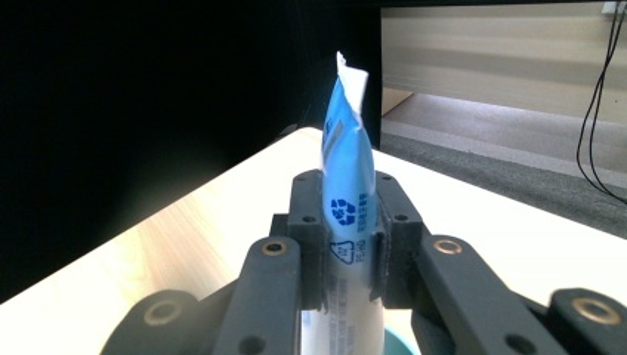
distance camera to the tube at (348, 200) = 0.08 m
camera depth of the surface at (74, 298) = 0.37 m
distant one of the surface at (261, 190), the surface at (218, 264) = the surface at (261, 190)
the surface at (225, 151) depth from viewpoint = 1.21 m
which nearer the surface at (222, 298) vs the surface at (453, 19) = the surface at (222, 298)
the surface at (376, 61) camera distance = 1.31 m
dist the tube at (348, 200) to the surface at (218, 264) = 0.33 m
